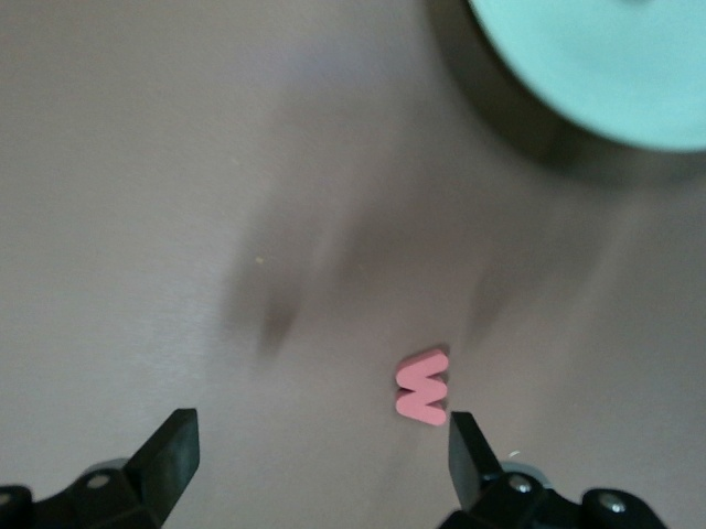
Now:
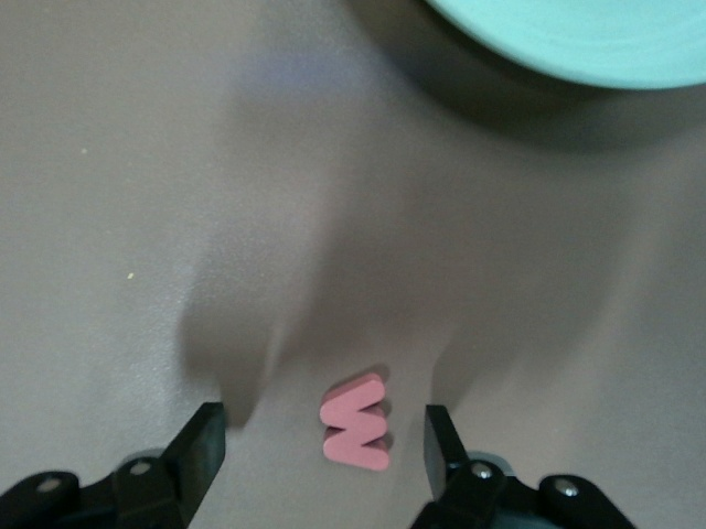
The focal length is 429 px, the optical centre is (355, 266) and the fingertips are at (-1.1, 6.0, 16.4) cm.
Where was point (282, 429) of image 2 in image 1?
[364, 387]
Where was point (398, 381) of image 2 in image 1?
[456, 358]
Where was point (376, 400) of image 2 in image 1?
[441, 370]
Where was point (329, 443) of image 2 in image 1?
[401, 401]
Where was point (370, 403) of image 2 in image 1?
[435, 372]
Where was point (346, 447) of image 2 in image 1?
[414, 405]
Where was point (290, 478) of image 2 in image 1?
[366, 427]
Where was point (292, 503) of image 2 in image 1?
[365, 447]
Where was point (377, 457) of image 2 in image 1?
[437, 415]
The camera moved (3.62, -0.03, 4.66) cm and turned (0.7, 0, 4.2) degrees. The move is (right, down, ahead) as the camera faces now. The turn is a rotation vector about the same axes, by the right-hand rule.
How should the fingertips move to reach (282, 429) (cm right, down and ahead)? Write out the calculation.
In image 1: (364, 387)
Lens distortion: small
Corrected for the turn = (364, 387) rotated by (-0.7, 0, -4.2) degrees = (373, 392)
Disparity in x = 373 - 282 = 91 px
Pixels from centre = 373 - 355 = 18 px
Depth = (focal length · move right - pixels from centre · move ahead) / disparity = (429 · 3.62 - 18 · 4.66) / 91 = (1552.98 - 83.88) / 91 = 1469.1 / 91 = 16.1 cm
Right of the camera = (x - centre x) · depth / focal length = (282 - 355) · 16.1 / 429 = -2.7 cm
Down from the camera = (y - centre y) · depth / focal length = (429 - 266) · 16.1 / 429 = 6.1 cm
Offset = (right, down, depth) - fingertips = (-2.7, 6.1, 16.1) - (-1.1, 6.0, 16.4) = (-1.6, 0.1, -0.3) cm
Between the fingers? yes
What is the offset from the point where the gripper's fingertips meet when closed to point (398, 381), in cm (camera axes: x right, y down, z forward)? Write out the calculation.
In image 1: (456, 358)
Lens distortion: small
Corrected for the turn = (456, 358) rotated by (-0.7, 0, -4.2) degrees = (463, 356)
Disparity in x = 463 - 398 = 65 px
Pixels from centre = 463 - 355 = 108 px
Depth = (focal length · move right - pixels from centre · move ahead) / disparity = (429 · 3.62 - 108 · 4.66) / 65 = (1552.98 - 503.28) / 65 = 1049.7 / 65 = 16.1 cm
Right of the camera = (x - centre x) · depth / focal length = (398 - 355) · 16.1 / 429 = 1.6 cm
Down from the camera = (y - centre y) · depth / focal length = (381 - 266) · 16.1 / 429 = 4.3 cm
Offset = (right, down, depth) - fingertips = (1.6, 4.3, 16.1) - (-1.1, 6.0, 16.4) = (2.7, -1.7, -0.3) cm
Between the fingers? maybe
